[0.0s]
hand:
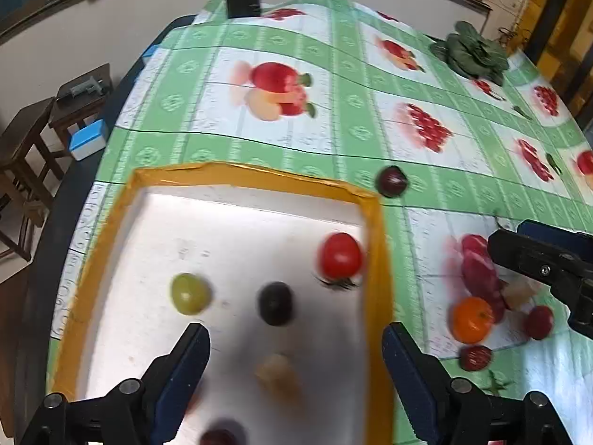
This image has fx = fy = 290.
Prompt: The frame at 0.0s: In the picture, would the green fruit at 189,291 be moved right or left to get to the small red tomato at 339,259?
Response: right

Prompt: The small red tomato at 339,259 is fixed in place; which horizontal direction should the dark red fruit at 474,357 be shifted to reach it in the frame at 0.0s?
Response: left

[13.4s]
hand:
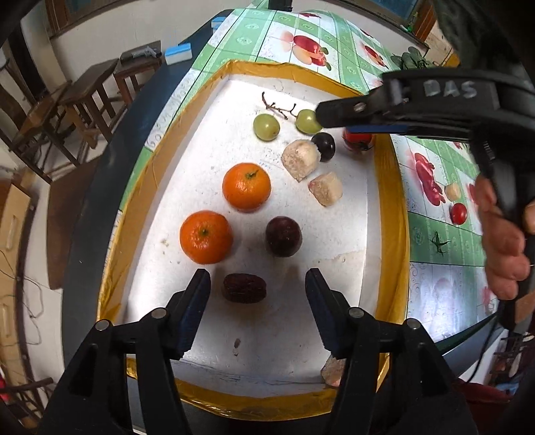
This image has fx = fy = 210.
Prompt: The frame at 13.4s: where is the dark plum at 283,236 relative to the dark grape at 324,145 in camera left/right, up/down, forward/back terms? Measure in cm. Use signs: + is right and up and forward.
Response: [-4.4, -7.9, -3.7]

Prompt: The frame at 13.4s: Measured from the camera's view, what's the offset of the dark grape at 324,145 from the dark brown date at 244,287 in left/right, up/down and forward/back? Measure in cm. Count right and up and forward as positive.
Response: [+7.0, +11.2, +4.5]

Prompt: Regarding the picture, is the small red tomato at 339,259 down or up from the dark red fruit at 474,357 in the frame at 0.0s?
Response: up

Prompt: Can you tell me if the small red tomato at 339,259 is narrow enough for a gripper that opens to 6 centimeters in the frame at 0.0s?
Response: Yes.

